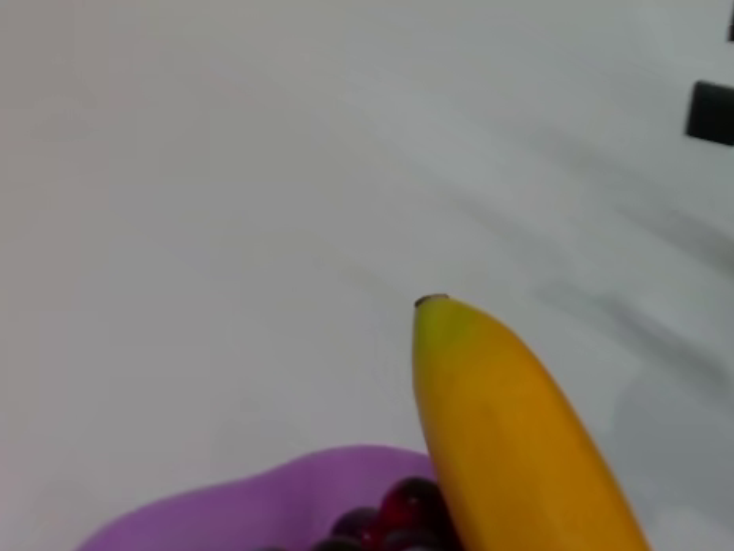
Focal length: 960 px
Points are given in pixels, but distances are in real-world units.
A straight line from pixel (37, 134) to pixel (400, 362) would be eighteen centimetres long.
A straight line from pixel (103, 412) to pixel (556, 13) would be thirty-five centimetres long.
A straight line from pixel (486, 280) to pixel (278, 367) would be ten centimetres long.
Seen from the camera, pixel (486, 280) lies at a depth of forty centimetres.
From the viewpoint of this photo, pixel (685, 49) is fifty-four centimetres away.
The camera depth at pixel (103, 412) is thirty-three centimetres.
